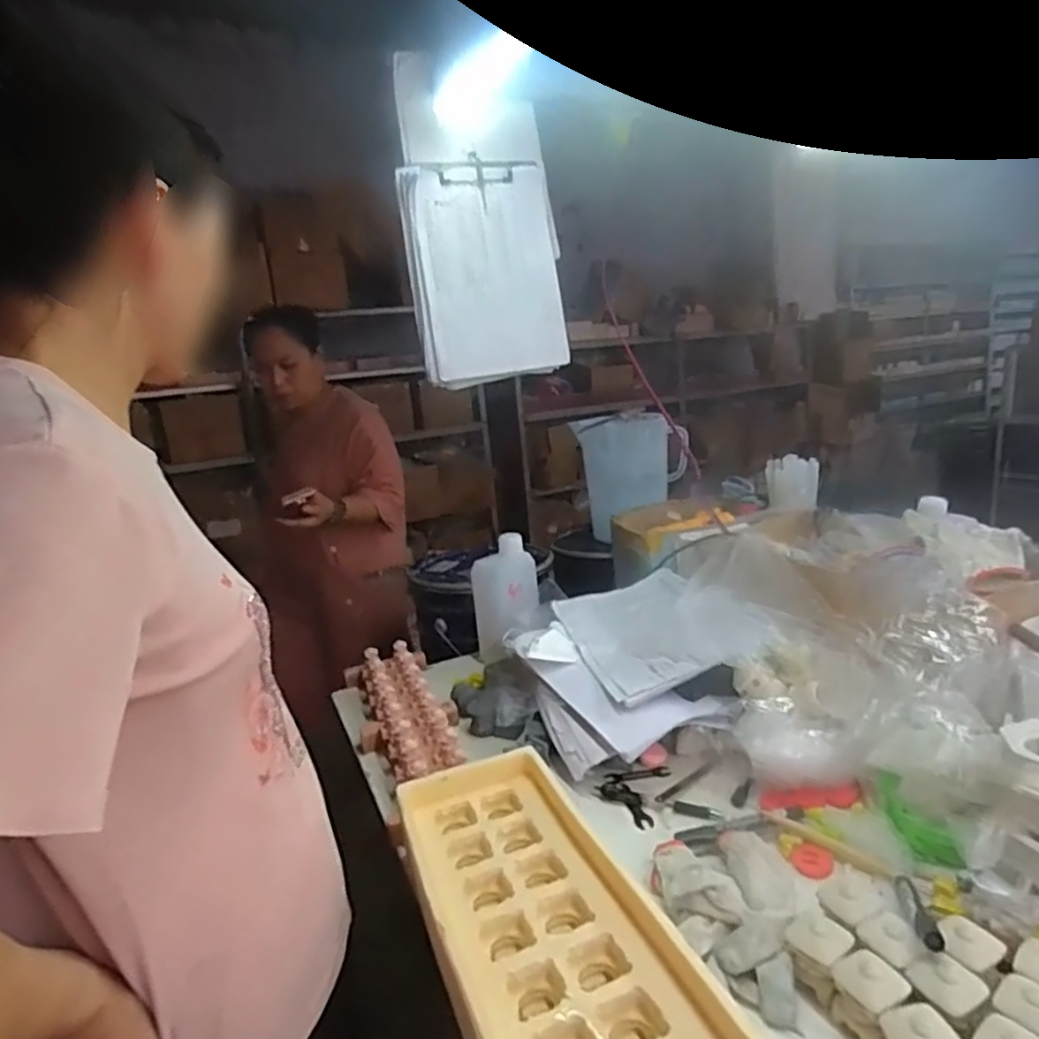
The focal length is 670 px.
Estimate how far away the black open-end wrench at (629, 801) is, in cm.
76.1
